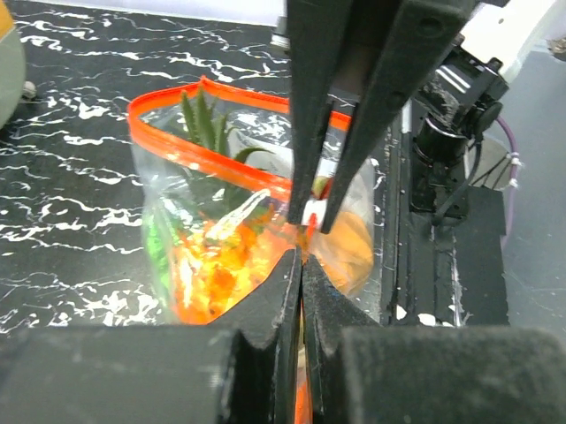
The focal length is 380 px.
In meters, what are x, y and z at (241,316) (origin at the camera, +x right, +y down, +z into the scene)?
(-0.009, 0.024, 0.087)

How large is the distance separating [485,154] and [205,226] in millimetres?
419

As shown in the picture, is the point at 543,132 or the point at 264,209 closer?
the point at 264,209

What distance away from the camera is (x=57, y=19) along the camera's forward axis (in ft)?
2.168

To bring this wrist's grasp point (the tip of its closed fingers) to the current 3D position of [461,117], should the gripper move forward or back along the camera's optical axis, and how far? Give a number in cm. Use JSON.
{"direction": "forward", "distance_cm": 22.9}

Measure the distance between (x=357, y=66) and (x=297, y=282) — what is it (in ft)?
0.297

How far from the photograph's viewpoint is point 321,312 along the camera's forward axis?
0.088m

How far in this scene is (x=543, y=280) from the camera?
0.400 m

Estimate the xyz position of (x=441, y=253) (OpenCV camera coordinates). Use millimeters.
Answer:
(180, 46, 421)

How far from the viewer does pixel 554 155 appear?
1.604ft

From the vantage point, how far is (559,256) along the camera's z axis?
41.4cm

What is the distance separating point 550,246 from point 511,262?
0.056 m

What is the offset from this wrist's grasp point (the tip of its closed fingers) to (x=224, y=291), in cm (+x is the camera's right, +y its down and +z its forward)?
(-3.9, 2.3, 6.1)

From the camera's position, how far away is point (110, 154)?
1.658 feet

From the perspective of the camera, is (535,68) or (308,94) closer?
(308,94)

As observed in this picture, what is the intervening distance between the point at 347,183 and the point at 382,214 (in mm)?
291

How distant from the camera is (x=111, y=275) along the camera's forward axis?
0.418m

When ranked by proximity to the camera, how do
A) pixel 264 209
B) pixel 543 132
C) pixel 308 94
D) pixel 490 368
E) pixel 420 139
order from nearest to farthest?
pixel 490 368, pixel 308 94, pixel 264 209, pixel 420 139, pixel 543 132

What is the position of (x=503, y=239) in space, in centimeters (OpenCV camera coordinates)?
(25.7, 3.2, 42.7)

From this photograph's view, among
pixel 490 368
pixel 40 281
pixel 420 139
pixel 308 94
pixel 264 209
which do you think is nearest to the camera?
pixel 490 368

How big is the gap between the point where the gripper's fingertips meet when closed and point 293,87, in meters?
0.069

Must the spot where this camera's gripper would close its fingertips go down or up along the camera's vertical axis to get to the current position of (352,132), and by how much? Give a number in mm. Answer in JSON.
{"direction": "up", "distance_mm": 53}

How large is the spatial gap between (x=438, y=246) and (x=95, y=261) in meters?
0.381

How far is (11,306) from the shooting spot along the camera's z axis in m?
0.404

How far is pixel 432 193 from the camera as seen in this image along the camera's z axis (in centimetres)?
45.5

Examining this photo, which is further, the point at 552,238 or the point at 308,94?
the point at 552,238

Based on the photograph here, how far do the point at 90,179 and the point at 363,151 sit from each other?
42.2 centimetres
